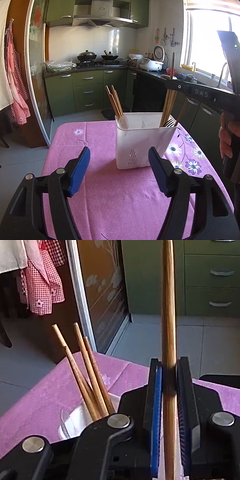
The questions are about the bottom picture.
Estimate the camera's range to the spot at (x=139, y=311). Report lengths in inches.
It's roughly 75.6in from the lens.
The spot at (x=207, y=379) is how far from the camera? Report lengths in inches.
It's roughly 56.9in from the lens.
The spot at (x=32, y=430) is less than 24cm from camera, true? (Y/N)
N
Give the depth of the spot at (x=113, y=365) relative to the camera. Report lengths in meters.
The camera is 0.528m from the spot at (x=113, y=365).
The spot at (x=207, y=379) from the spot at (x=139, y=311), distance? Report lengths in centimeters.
Approximately 74.3cm.
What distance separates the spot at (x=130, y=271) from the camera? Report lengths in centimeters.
171.8cm or so.
